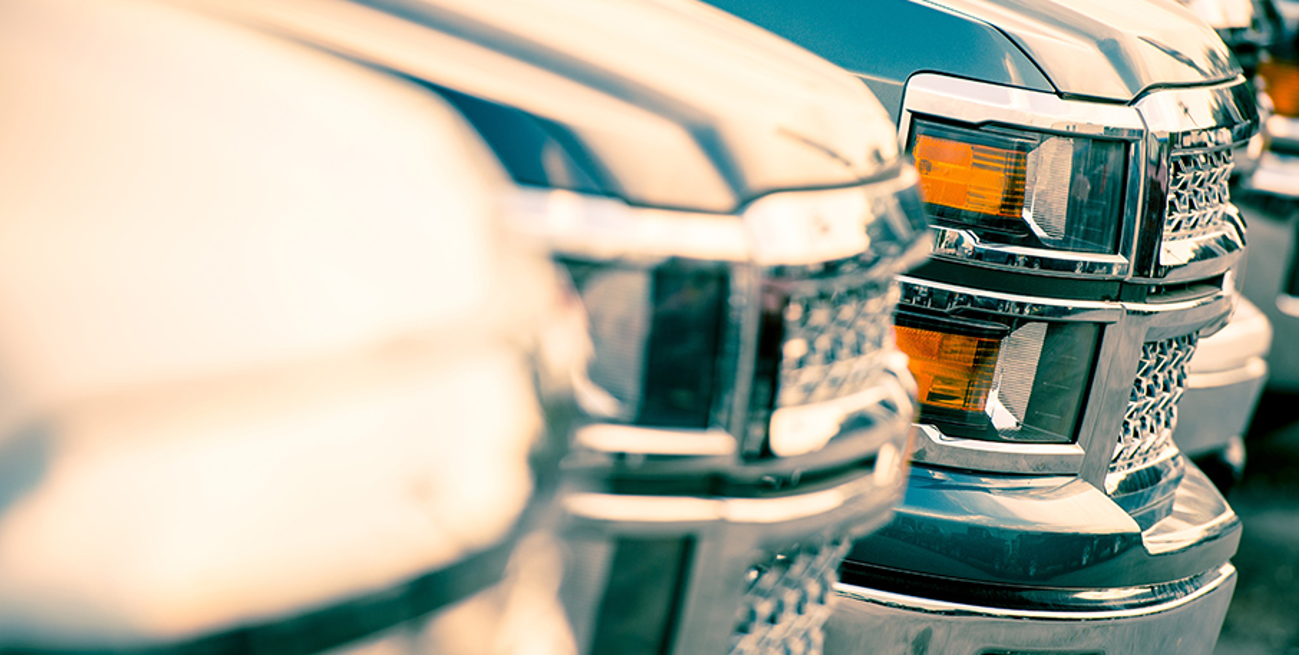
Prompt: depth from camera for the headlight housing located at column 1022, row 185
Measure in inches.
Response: Roughly 93.1 in.

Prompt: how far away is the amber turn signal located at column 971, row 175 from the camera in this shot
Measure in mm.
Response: Estimated at 2368 mm.

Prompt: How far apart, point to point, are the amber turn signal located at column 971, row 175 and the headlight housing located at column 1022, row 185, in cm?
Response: Roughly 6.7 cm in a straight line.

